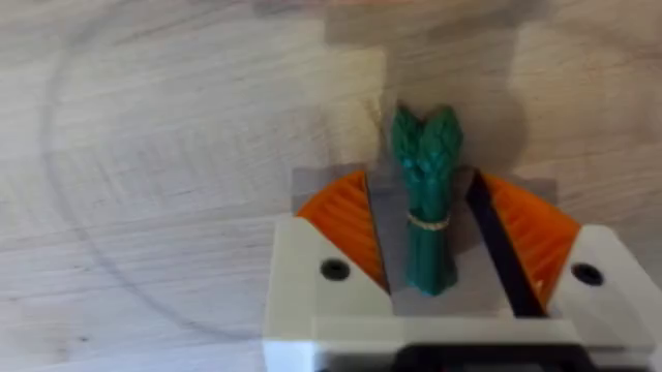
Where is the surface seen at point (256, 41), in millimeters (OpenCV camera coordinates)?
(-30, -63, 159)

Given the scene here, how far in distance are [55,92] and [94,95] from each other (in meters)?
0.018

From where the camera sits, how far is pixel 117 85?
16.9 centimetres

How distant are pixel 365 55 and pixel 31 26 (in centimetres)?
14.4

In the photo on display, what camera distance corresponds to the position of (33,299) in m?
0.212

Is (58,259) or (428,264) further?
(58,259)

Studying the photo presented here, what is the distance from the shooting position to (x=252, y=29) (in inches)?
6.20

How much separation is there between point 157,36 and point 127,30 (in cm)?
1.3

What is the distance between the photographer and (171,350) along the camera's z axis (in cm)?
22.1

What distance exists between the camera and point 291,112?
0.169m

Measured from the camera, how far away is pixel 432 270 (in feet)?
0.569

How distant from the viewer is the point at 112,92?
170 millimetres

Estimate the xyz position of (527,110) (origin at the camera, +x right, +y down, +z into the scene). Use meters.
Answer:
(0.086, -0.035, 0.163)

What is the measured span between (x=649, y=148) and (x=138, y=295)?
26.4cm

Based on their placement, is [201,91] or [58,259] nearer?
[201,91]

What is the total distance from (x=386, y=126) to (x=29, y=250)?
19.8 cm

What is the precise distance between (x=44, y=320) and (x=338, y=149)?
19.8 cm

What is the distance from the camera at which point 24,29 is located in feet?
0.533

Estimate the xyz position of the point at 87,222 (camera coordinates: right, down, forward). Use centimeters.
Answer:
(-12.5, 1.7, 19.5)

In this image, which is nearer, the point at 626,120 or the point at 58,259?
the point at 626,120

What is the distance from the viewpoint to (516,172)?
0.173 m
